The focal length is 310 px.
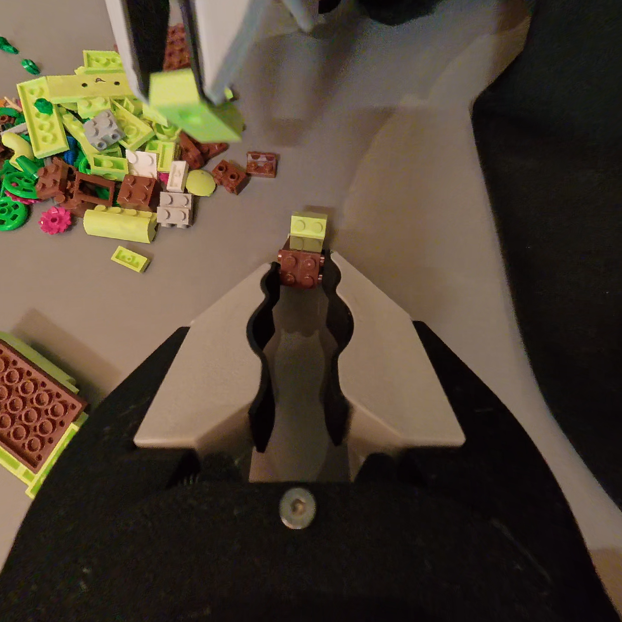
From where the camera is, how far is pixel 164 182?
0.527 ft

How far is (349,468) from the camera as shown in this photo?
0.467 feet

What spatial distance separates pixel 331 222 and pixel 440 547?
14.4 centimetres

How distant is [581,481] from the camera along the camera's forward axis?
14.7 cm

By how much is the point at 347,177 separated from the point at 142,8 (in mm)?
116

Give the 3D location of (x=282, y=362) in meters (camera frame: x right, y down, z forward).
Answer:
(-0.014, 0.023, 0.150)

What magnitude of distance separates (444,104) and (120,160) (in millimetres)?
188

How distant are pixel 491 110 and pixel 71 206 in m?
0.23

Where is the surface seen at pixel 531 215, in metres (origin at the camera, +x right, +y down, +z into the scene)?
(0.107, -0.048, 0.152)

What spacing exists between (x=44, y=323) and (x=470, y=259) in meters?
0.21

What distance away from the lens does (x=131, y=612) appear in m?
0.04

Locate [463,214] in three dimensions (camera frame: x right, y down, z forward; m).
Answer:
(0.084, -0.055, 0.171)

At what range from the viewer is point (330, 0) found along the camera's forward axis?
0.18m

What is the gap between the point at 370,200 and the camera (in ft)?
0.56

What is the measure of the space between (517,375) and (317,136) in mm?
165

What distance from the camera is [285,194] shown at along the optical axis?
0.17m

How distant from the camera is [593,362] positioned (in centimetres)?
13.0

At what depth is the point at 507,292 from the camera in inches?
6.45
